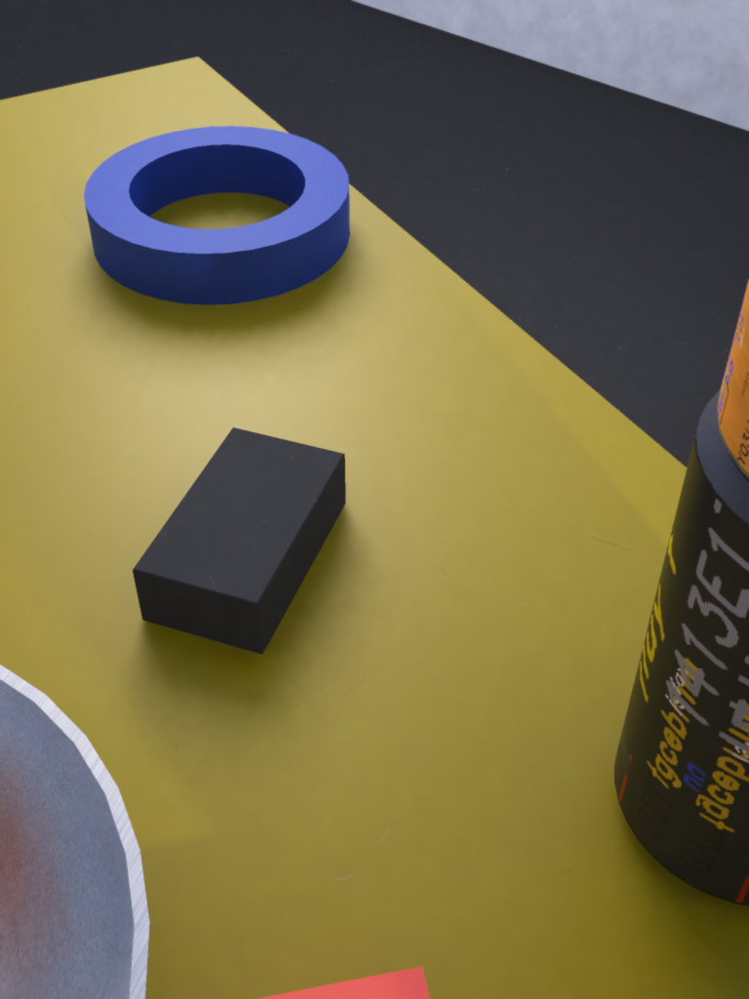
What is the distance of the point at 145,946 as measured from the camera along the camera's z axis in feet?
0.745

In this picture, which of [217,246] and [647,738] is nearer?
[647,738]

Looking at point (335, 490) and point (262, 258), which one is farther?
point (262, 258)

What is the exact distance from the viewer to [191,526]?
0.349m

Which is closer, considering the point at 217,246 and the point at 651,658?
the point at 651,658

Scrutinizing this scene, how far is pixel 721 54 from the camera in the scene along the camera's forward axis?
2.482 m

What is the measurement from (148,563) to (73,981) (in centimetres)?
12.3

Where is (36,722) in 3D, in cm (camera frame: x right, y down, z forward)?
(-7.9, 5.2, 27.2)

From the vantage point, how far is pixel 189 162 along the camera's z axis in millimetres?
532

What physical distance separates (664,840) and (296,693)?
0.357 ft

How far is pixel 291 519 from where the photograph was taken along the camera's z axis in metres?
0.351

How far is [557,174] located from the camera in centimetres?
238.3

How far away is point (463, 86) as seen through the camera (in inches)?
106.16

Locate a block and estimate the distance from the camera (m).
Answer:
(242, 539), 0.345 m

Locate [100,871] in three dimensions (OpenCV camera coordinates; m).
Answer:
(-0.060, 0.081, 0.254)

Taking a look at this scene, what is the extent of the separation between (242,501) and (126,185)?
20.9cm

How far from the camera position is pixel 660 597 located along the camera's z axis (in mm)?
257

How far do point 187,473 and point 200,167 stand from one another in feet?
0.650
